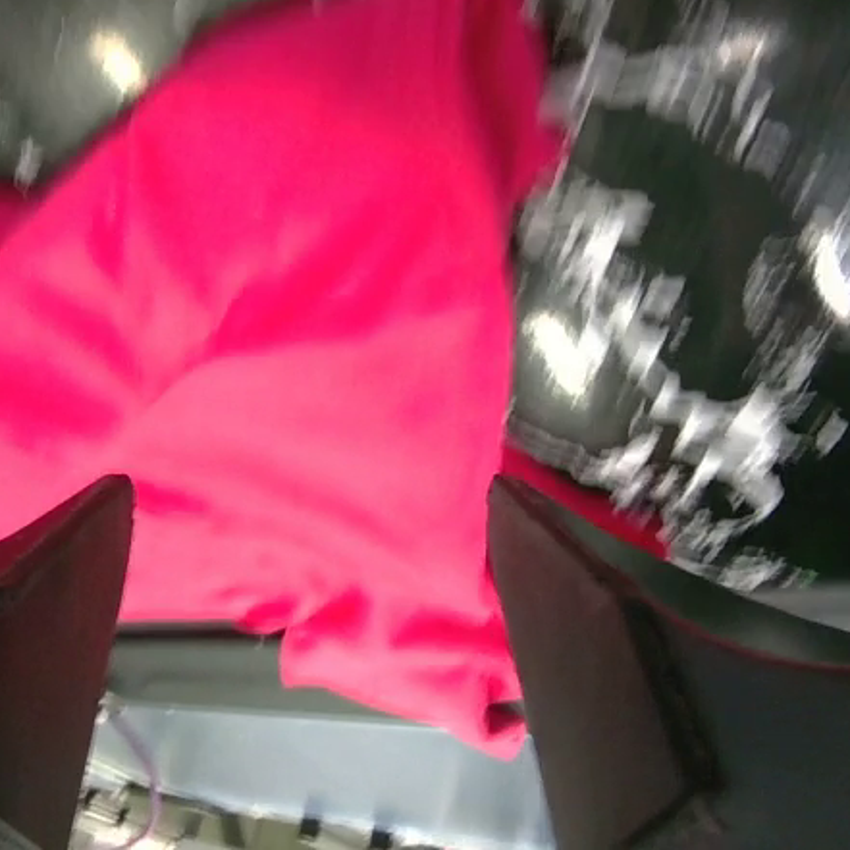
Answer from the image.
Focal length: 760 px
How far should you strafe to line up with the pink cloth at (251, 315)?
Probably 1.4 cm to the left.

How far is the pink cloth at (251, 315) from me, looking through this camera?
Roughly 19.1 cm from the viewpoint.

